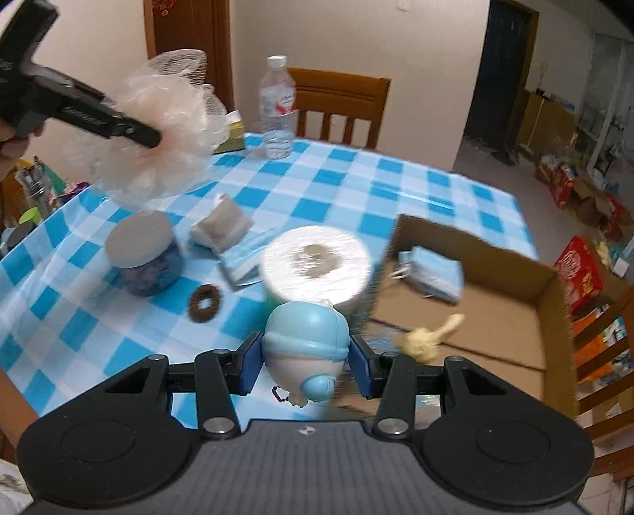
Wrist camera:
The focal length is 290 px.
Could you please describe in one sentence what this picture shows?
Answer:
A black gripper holds a small blue and white object above a table with a checked cloth, where a cardboard box, a large white roll, a jar and a plastic bottle are standing, while another gripper holds a clear plastic bag on the left.
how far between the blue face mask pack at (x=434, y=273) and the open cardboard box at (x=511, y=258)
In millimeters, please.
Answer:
They're about 118 mm apart.
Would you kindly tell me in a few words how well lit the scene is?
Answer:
Fairly well lit indoors
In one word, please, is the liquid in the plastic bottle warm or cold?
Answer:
Unknown
